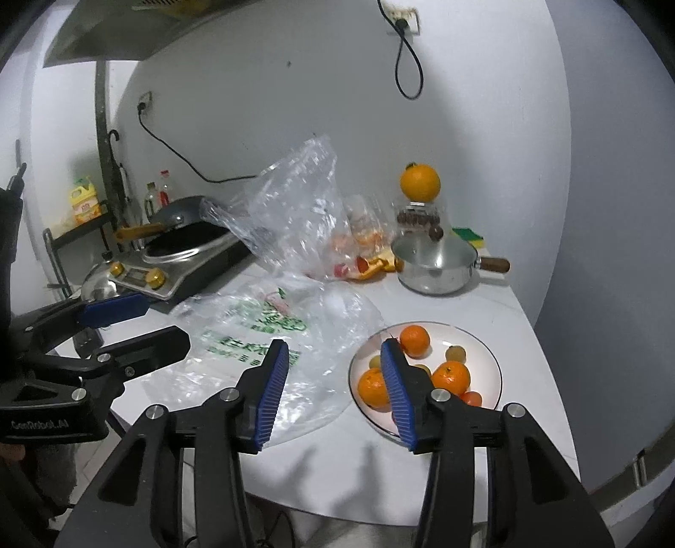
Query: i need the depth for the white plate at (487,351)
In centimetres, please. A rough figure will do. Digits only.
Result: 27
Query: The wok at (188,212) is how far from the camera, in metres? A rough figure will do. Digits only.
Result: 0.59
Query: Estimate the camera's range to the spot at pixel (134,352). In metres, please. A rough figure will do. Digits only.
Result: 0.09
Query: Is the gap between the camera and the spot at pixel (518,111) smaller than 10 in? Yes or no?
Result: no
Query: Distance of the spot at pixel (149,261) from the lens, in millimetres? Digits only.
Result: 493
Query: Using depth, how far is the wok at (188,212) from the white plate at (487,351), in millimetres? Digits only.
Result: 708
